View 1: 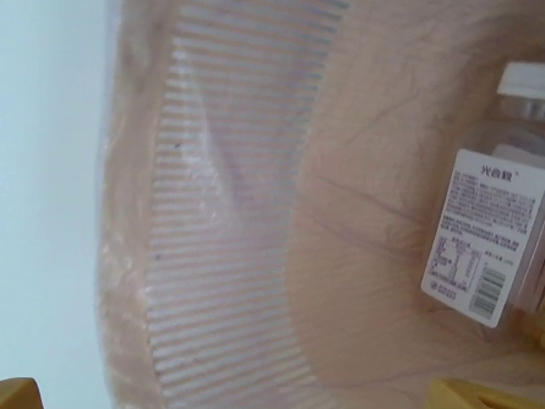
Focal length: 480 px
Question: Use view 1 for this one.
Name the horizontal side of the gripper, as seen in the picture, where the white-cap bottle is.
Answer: right

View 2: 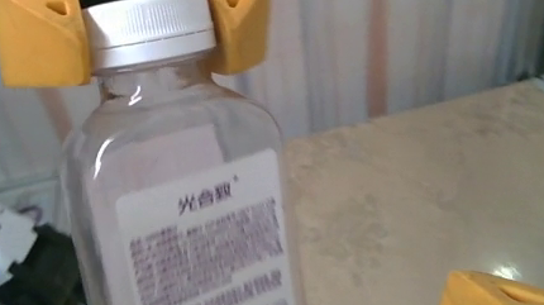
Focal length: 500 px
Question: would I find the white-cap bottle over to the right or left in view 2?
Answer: left

